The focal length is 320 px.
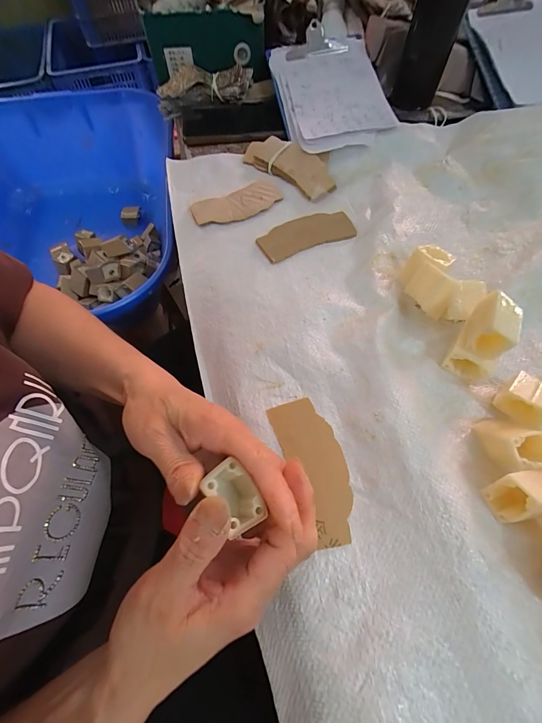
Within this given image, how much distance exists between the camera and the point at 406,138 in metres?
0.433

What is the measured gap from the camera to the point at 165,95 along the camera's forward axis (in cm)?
45.9

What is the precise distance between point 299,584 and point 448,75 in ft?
2.412

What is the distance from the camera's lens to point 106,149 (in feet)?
2.416

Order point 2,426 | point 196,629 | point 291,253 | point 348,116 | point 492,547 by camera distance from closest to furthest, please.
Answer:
1. point 196,629
2. point 2,426
3. point 492,547
4. point 291,253
5. point 348,116

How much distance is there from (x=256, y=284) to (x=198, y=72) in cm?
37.5

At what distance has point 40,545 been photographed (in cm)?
20.4

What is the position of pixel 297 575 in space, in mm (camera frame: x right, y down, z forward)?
(19, 151, 222)

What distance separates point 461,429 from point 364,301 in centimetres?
14.5

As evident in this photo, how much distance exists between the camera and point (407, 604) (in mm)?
208

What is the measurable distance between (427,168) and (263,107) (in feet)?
0.859

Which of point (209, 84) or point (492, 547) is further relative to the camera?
point (209, 84)

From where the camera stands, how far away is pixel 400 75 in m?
0.504

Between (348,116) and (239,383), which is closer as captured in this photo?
(239,383)

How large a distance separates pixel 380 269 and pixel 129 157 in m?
0.715

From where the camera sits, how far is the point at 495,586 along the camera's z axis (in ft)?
0.669

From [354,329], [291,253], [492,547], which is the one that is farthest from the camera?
[291,253]

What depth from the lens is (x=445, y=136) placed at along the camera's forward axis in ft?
1.468

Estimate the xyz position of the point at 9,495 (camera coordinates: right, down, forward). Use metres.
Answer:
(-0.150, 0.077, 0.180)

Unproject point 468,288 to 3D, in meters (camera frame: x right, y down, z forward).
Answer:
(0.180, -0.066, 0.288)

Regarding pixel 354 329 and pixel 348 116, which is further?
pixel 348 116

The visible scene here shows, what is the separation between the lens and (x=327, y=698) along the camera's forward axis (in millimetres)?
193

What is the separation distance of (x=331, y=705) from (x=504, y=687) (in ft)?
0.334
